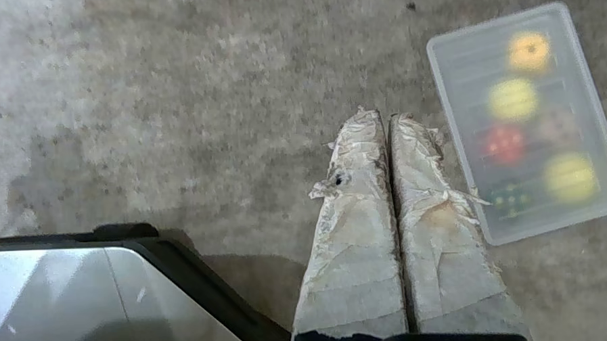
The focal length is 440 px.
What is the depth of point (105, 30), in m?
0.673
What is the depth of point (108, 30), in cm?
67.3
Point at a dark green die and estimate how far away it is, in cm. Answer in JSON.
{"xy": [511, 199], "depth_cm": 56.1}
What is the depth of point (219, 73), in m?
0.655
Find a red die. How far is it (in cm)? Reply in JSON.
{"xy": [503, 144], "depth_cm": 56.7}
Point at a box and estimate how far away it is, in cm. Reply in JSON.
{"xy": [447, 83], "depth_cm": 56.2}
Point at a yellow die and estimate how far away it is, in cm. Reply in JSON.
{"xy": [528, 51], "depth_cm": 56.6}
